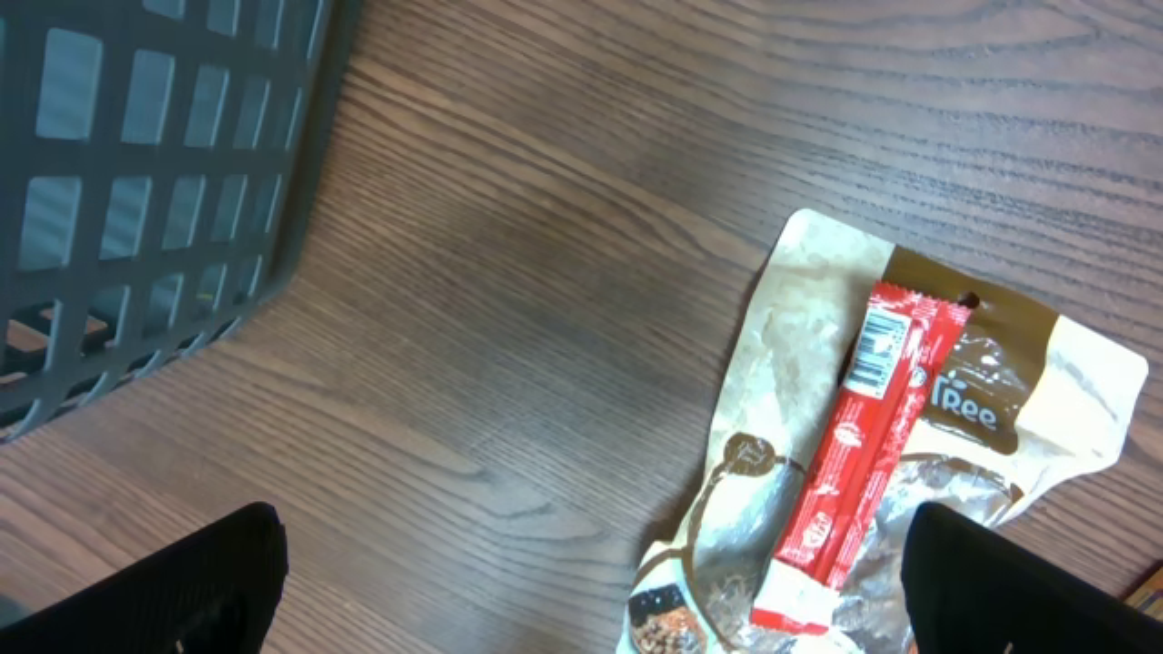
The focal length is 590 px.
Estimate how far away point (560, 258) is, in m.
0.276
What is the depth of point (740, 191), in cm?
25.4
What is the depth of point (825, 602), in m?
0.249
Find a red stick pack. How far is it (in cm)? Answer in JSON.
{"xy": [914, 324], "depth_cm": 21.5}
